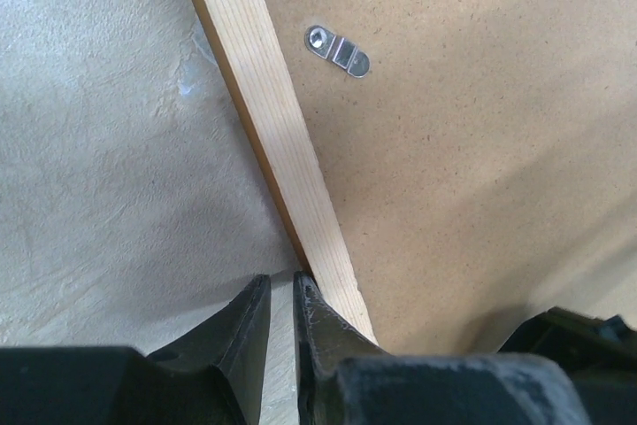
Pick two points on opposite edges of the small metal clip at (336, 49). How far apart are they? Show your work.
True span ≈ 2.5 cm
Edge pixels: (307, 32), (368, 69)
Span in the image = √((368 - 307)² + (69 - 32)²) = 71 px
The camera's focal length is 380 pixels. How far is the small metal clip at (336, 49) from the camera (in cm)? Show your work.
Depth = focal length · true span / span in the image = 380 · 2.5 / 71 = 13.4 cm
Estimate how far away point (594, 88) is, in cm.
17.7
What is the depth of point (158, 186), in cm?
12.4
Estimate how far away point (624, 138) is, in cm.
19.6
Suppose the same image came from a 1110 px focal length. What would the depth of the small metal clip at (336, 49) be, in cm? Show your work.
Depth = focal length · true span / span in the image = 1110 · 2.5 / 71 = 39.1 cm
